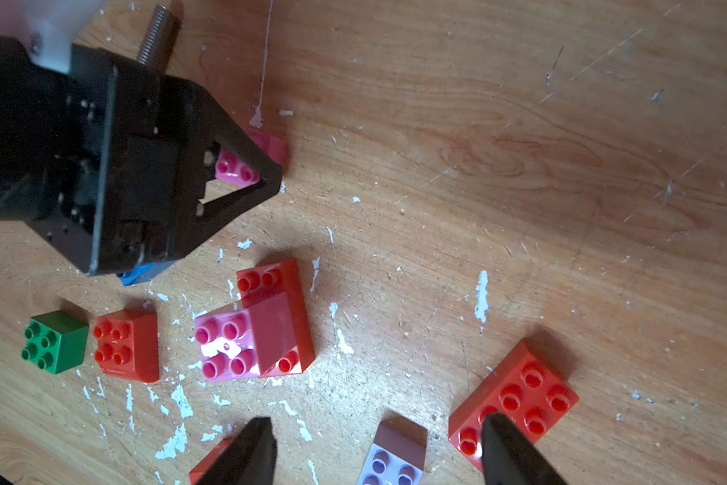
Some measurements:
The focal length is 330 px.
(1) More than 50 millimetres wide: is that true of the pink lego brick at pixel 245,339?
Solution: No
